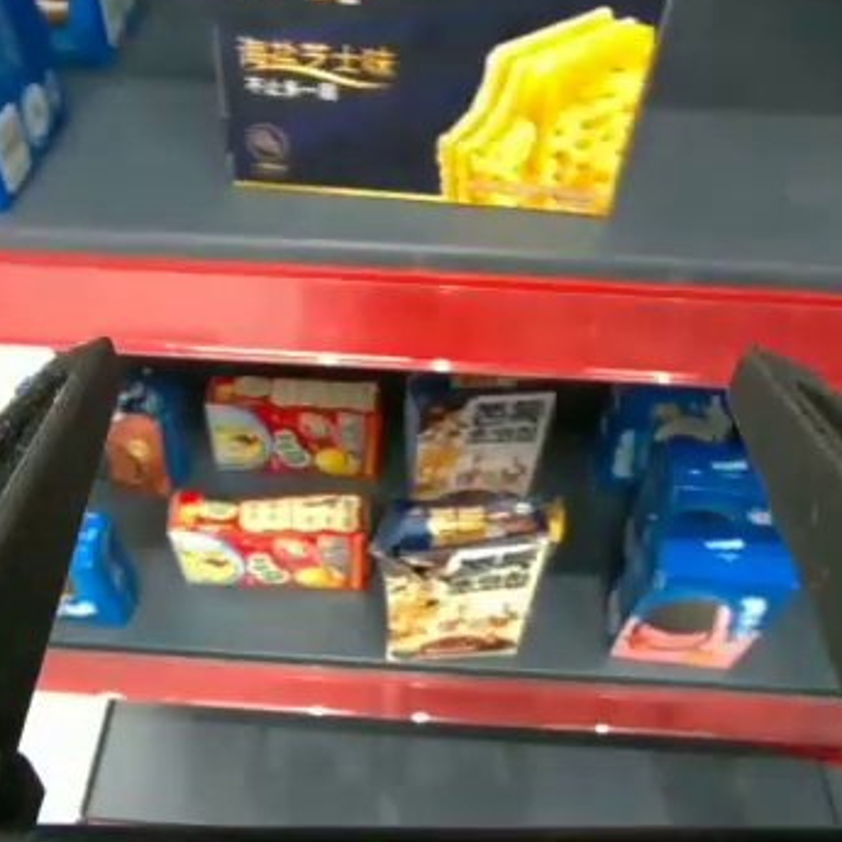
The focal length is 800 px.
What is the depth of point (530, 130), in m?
0.23
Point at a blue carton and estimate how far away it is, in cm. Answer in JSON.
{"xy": [98, 601], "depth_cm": 58.6}
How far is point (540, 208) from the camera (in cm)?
25.8
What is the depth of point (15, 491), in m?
0.09
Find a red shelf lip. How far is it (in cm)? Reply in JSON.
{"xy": [650, 316], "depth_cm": 24.9}
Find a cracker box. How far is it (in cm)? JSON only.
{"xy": [435, 84], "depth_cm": 22.4}
